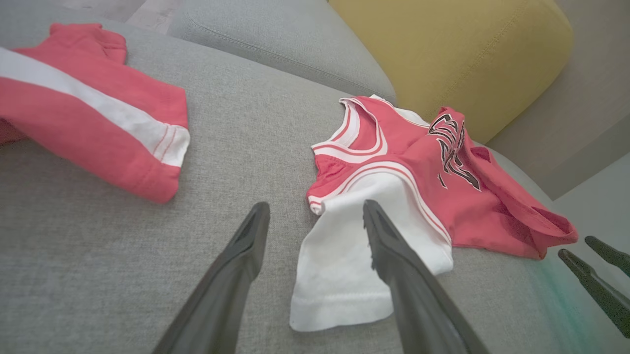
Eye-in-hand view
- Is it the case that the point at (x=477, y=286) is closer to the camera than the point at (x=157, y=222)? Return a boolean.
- false
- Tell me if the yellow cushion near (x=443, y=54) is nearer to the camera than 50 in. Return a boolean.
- true
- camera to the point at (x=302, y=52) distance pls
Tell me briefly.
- It's 20.1 in away.
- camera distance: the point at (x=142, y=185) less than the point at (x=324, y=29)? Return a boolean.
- true
